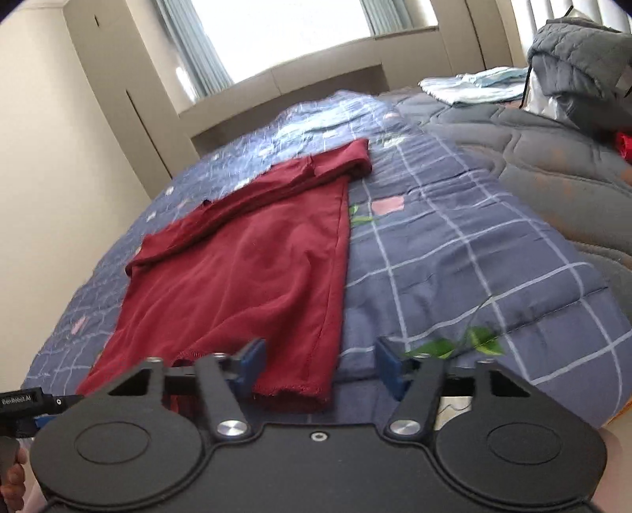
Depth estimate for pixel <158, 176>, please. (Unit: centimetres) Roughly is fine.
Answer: Pixel <158, 176> is at a depth of 191 centimetres.
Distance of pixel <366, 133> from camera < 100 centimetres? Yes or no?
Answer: Yes
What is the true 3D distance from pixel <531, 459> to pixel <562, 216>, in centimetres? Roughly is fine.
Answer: Taking depth into account, pixel <531, 459> and pixel <562, 216> are 33 centimetres apart.
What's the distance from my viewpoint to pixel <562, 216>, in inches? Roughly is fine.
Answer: The distance from the camera to pixel <562, 216> is 10 inches.
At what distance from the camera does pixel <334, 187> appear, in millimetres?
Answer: Pixel <334, 187> has a depth from the camera of 400 millimetres.
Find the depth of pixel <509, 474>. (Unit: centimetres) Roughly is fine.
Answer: Along the camera's viewing axis, pixel <509, 474> is 4 centimetres out.
